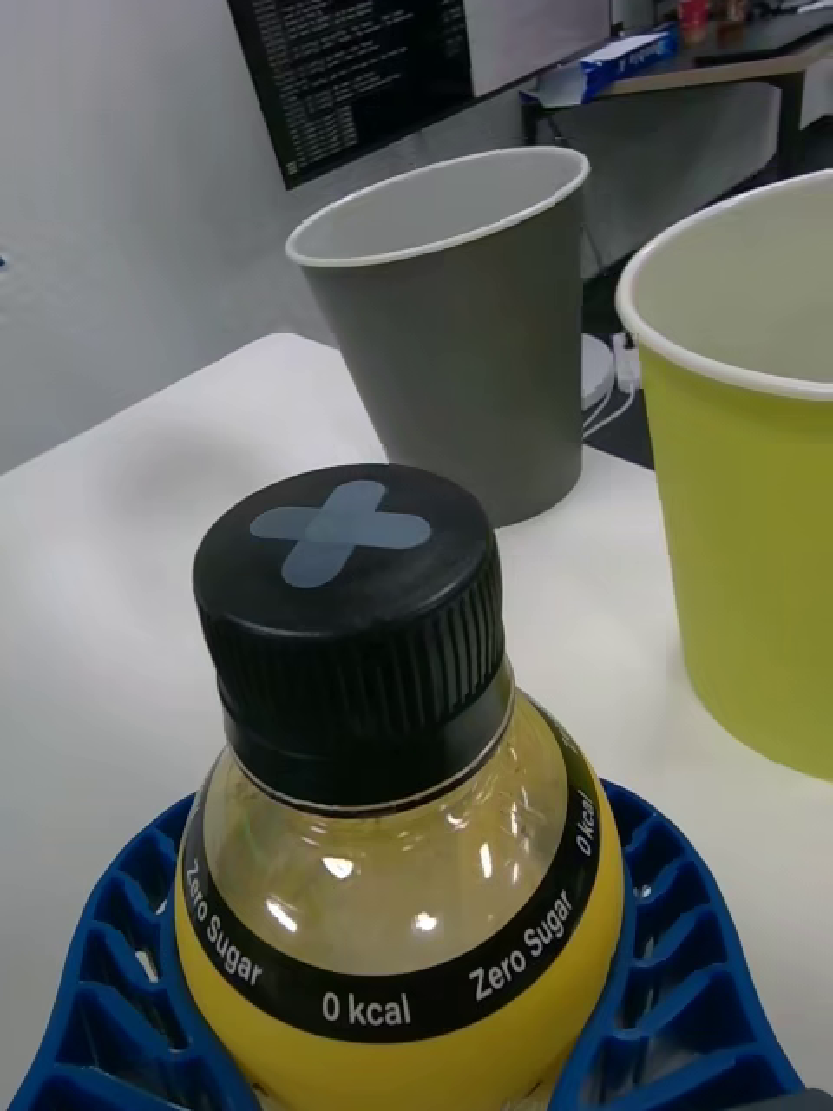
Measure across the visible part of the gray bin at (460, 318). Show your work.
Actual span ≈ 17.2 cm
Edge pixels: (333, 330), (579, 337)
Span in the image = sqrt((579 - 333)^2 + (337 - 330)^2) = 246 px
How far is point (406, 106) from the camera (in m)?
1.576
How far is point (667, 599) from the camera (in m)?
0.452
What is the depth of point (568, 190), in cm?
40.2
